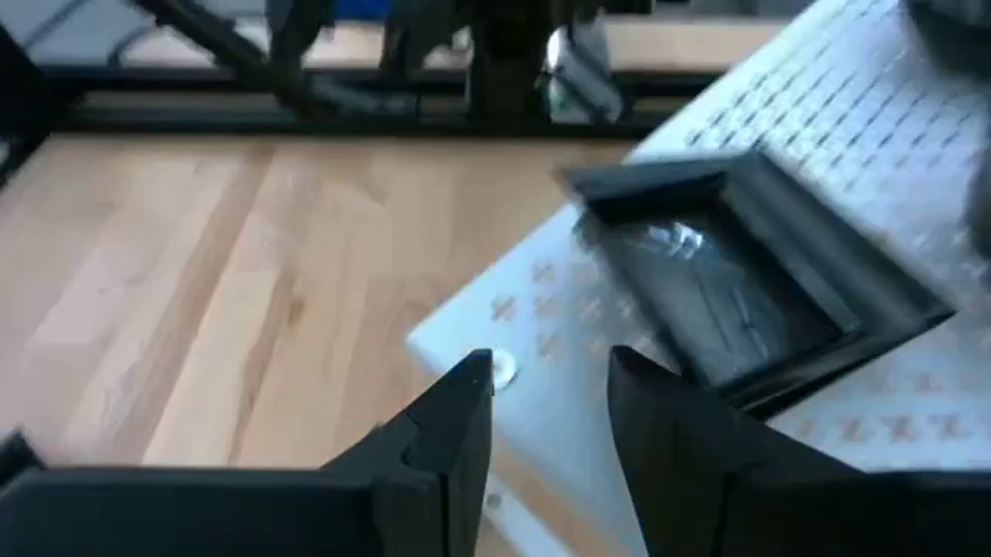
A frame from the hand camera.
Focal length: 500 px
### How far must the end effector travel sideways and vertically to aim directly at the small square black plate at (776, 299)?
Right: 5.6 centimeters, up: 1.0 centimeters.

